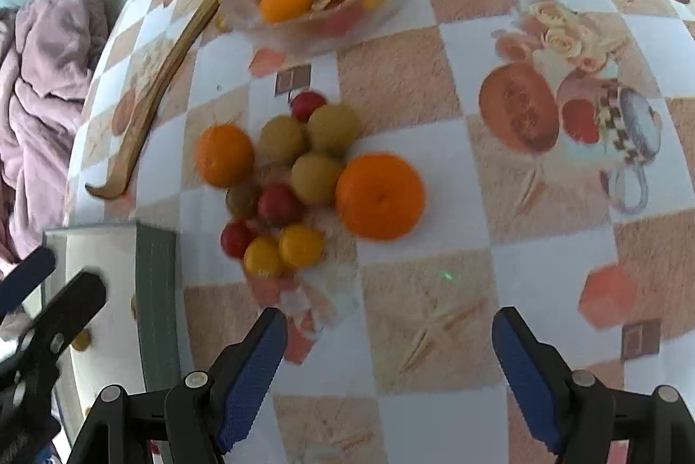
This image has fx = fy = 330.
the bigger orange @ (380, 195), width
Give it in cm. 4 cm.
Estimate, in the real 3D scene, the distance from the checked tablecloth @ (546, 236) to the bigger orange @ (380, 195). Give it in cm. 8 cm.
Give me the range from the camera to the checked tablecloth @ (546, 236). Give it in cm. 14 cm.
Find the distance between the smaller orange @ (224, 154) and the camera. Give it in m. 0.16 m.
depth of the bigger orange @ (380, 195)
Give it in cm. 13 cm.
